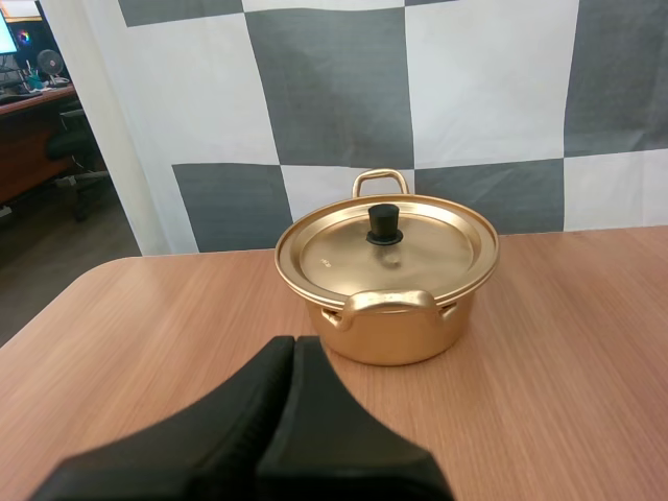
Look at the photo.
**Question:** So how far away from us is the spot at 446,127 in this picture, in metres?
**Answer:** about 0.428 m

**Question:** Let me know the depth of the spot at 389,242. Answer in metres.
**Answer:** about 0.309 m

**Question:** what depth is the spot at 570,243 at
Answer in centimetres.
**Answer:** about 41.4 cm

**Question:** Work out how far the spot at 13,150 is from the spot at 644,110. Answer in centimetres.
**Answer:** about 354.1 cm

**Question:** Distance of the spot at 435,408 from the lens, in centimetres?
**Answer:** about 26.3 cm

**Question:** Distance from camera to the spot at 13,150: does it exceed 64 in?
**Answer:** yes

